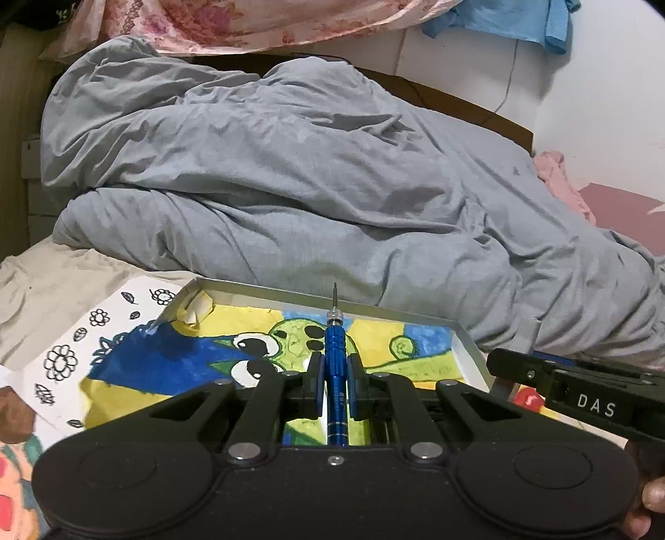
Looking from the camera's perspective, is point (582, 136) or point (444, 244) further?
point (582, 136)

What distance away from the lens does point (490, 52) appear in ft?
3.041

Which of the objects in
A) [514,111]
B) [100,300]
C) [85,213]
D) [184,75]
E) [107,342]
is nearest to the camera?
[107,342]

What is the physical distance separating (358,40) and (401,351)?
116.5 centimetres

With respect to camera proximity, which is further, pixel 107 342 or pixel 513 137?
pixel 513 137

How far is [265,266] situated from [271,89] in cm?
39.6

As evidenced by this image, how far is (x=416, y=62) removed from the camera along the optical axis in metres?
0.981

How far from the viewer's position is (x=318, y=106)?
1.611ft

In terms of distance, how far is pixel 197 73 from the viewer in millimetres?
514

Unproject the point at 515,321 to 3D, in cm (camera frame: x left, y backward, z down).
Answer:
(-24.9, -38.3, 4.9)

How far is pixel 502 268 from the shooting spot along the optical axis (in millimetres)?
392

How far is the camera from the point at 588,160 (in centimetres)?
82.7

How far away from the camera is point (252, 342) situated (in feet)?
1.076

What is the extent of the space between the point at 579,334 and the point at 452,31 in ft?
4.090

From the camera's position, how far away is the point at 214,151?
39.6 centimetres

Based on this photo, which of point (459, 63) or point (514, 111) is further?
point (514, 111)

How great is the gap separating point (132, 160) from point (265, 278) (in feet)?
1.051

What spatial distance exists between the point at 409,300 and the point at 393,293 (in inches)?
0.88

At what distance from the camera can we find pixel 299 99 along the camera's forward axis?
501 mm

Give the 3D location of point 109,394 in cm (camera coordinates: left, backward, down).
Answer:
(16.4, -16.9, 7.8)

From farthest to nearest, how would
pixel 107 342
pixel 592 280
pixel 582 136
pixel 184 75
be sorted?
pixel 582 136, pixel 184 75, pixel 592 280, pixel 107 342

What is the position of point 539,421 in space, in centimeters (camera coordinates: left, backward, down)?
(-5.2, -6.2, 3.5)

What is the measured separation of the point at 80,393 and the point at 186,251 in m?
0.286
